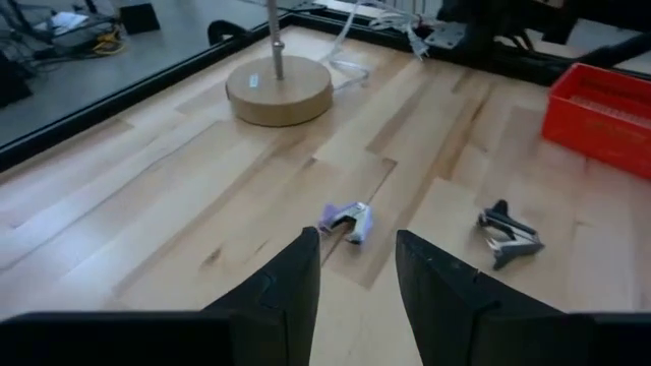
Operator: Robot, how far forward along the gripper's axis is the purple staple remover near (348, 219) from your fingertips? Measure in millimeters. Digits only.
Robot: 178
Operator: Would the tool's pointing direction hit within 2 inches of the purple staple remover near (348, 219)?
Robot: No.
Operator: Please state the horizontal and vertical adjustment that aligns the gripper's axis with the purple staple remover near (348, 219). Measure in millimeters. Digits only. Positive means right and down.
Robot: 8, 77
